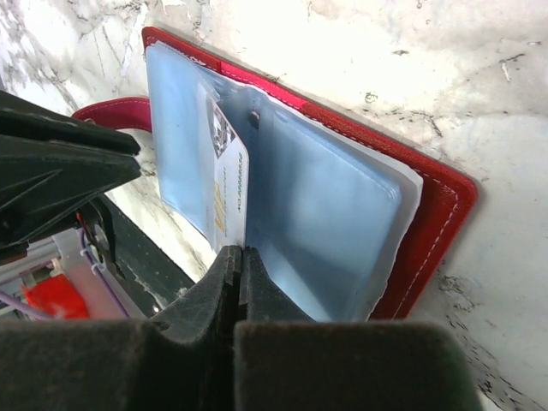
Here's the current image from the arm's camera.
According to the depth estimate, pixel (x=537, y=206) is 9 centimeters from the camera.
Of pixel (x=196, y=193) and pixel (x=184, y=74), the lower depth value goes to pixel (x=184, y=74).
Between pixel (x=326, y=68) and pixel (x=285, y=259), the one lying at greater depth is pixel (x=285, y=259).
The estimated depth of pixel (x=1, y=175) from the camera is 16 centimeters.
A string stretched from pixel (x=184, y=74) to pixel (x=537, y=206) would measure 13 centimeters.
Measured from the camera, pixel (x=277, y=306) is 8 centimeters away.
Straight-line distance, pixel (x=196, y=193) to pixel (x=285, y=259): 6 centimeters.
